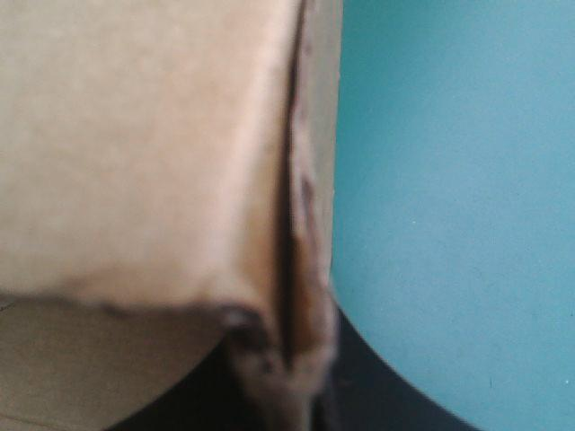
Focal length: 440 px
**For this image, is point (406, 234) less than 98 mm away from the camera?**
no

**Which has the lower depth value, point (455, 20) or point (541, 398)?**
point (541, 398)

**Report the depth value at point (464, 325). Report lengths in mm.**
215 mm

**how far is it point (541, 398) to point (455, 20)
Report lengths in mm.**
220 mm

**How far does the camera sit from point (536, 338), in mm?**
208 mm

